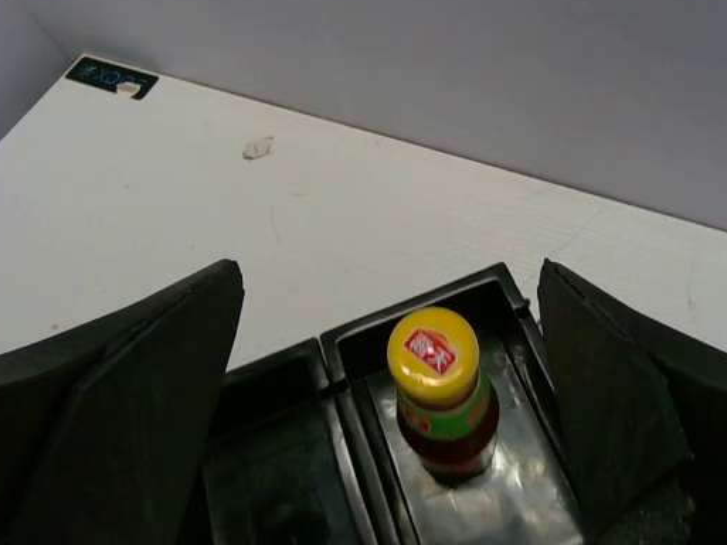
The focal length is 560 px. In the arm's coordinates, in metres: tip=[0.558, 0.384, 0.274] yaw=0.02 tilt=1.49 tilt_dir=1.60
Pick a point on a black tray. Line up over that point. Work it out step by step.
Black tray: at (520, 503)
Where the gripper would land: (415, 353)
Error right in the picture ~ 0.041 m
Error up in the picture ~ -0.027 m
Picture right, in the arm's axes = (cos(yaw), sin(yaw)) = (cos(0.02), sin(0.02)) = (1.000, 0.020)
Picture up, in the arm's axes = (-sin(yaw), cos(yaw)) = (-0.020, 1.000)
Move = error right * picture right + error up * picture up = 0.041 * (1.000, 0.020) + (-0.027) * (-0.020, 1.000) = (0.042, -0.026) m
Target = tip + move = (0.558, 0.384) + (0.042, -0.026) = (0.600, 0.358) m
Distance to move = sqrt(0.042**2 + (-0.026)**2) = 0.049 m
Lined up to begin with (within 0.02 m)? 0.049 >= 0.02, so no
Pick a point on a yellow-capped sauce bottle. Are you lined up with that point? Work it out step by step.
Yellow-capped sauce bottle: at (448, 409)
Where the gripper would land: (415, 353)
Error right in the picture ~ 0.010 m
Error up in the picture ~ -0.013 m
Picture right, in the arm's axes = (cos(yaw), sin(yaw)) = (cos(0.02), sin(0.02)) = (1.000, 0.020)
Picture up, in the arm's axes = (-sin(yaw), cos(yaw)) = (-0.020, 1.000)
Move = error right * picture right + error up * picture up = 0.010 * (1.000, 0.020) + (-0.013) * (-0.020, 1.000) = (0.010, -0.013) m
Target = tip + move = (0.558, 0.384) + (0.010, -0.013) = (0.568, 0.371) m
Distance to move = sqrt(0.010**2 + (-0.013)**2) = 0.016 m
Lined up (within 0.02 m)? 0.016 < 0.02, so yes
